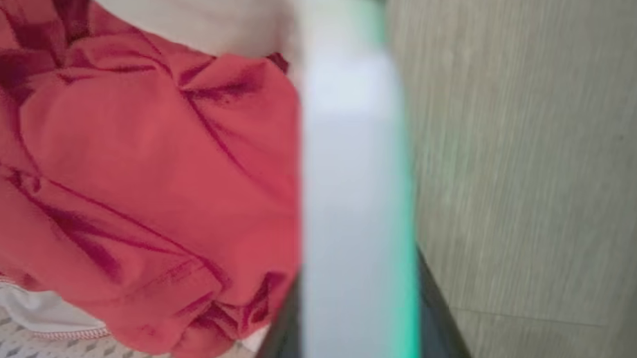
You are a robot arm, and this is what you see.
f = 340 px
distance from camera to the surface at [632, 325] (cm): 19.0
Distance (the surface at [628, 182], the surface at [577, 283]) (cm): 6.8
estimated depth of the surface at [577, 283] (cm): 19.2
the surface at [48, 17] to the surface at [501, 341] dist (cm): 30.8
